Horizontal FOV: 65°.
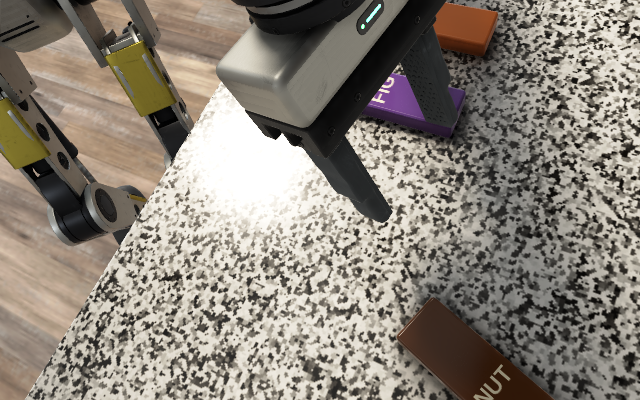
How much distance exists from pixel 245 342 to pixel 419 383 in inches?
4.67

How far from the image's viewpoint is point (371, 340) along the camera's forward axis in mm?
330

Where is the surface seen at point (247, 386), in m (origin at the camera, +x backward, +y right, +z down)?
(-0.333, -0.048, 0.123)

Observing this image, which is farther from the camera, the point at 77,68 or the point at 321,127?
the point at 77,68

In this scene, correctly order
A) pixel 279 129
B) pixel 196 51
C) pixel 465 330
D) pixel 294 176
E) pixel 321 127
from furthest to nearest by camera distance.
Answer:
pixel 196 51 → pixel 294 176 → pixel 465 330 → pixel 279 129 → pixel 321 127

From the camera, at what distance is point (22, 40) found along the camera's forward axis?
0.78 m

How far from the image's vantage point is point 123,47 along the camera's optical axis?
0.81m

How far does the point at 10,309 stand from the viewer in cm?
144.8

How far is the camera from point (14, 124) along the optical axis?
0.83 metres

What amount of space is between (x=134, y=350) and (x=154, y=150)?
1.32 metres

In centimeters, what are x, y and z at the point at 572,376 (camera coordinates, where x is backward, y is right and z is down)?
(-29.9, 15.0, 10.5)

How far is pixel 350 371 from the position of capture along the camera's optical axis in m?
0.32

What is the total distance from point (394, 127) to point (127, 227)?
95.7 centimetres

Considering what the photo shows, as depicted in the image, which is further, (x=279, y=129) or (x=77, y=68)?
(x=77, y=68)

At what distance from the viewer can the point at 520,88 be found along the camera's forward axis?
387 mm

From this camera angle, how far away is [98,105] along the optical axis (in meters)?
1.72

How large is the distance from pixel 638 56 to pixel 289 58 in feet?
1.03

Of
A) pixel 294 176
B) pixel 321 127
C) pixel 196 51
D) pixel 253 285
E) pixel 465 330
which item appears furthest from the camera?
pixel 196 51

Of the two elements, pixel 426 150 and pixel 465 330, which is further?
pixel 426 150

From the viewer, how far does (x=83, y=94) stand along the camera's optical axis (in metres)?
1.75

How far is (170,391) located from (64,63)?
5.972 ft

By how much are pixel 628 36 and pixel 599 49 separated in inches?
0.96

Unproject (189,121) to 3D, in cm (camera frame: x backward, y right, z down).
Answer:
(-92.9, -24.1, -14.5)
